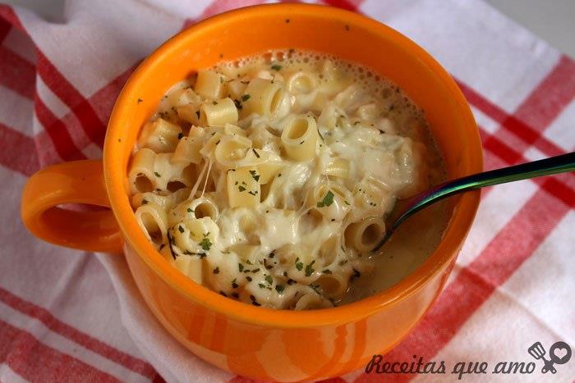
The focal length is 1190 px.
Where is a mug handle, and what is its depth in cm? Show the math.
Pixel: (66, 219)
Opposite edges: (32, 175), (121, 248)
Size in pixels = sqrt((121 - 32)^2 + (248 - 175)^2) = 115 px
Real size ≈ 3.6 cm
Distance from the camera = focal length * real size / size in pixels = 1190 * 3.6 / 115 = 37.3 cm
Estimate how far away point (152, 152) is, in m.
0.386
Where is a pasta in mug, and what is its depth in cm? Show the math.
Pixel: (283, 178)
Opposite edges: (131, 180), (443, 175)
Size in pixels = sqrt((443 - 131)^2 + (180 - 175)^2) = 312 px
Real size ≈ 9.9 cm
Distance from the camera = focal length * real size / size in pixels = 1190 * 9.9 / 312 = 37.8 cm
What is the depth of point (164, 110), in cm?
40.5
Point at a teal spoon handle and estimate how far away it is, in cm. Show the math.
Pixel: (474, 184)
Opposite edges: (387, 221), (574, 153)
Size in pixels = sqrt((574 - 387)^2 + (221 - 153)^2) = 199 px
Real size ≈ 6.0 cm
Distance from the camera = focal length * real size / size in pixels = 1190 * 6.0 / 199 = 35.9 cm
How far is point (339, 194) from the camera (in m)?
0.375
